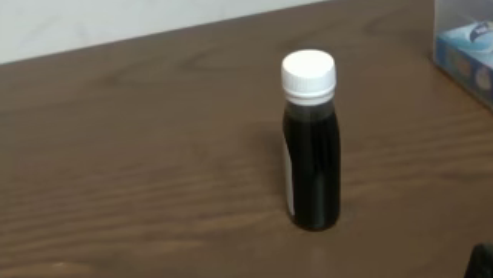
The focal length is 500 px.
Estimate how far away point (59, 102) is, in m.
0.508
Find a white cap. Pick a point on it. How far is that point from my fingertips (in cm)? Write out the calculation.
Where the fingertips would meet: pixel (210, 272), depth ~ 9.5 cm
White cap: pixel (309, 65), depth ~ 27.6 cm
Forward = object depth - fingertip depth = 27.6 - 9.5 = 18.1 cm
Right of the fingertips ~ 5.3 cm
Down from the fingertips ~ -5.1 cm
Total distance = sqrt(forward**2 + right**2 + down**2) = sqrt(18.1**2 + 5.3**2 + (-5.1)**2) = 19.5 cm
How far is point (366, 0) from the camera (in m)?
0.619
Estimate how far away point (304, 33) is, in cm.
56.7
